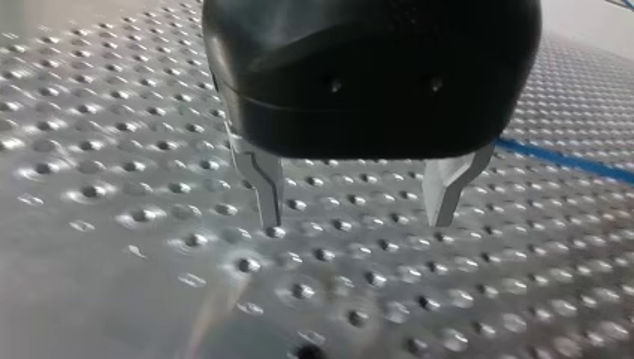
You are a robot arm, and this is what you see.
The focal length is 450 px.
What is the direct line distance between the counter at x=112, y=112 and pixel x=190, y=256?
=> 93 millimeters
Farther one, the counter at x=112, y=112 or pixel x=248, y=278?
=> The counter at x=112, y=112
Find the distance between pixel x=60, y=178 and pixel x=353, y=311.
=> 110 millimeters
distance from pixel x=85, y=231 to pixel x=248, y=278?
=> 53 millimeters
